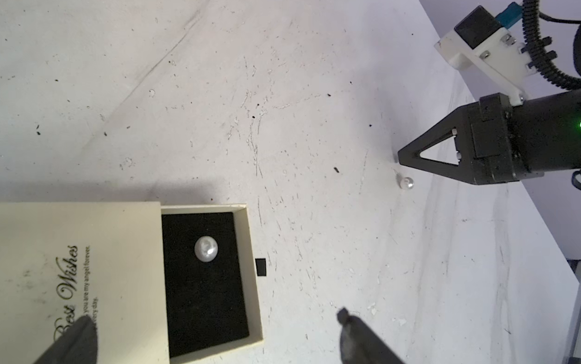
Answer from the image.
the point at (420, 309) distance from lens - 33.8 cm
the point at (174, 174)–the point at (420, 309) distance - 26.4 cm
depth at the point at (174, 174) - 20.8 cm
the point at (291, 75)-to-point at (403, 132) depth gap - 10.2 cm
depth of the point at (40, 283) - 11.8 cm
the point at (576, 207) distance from viewpoint - 61.6 cm
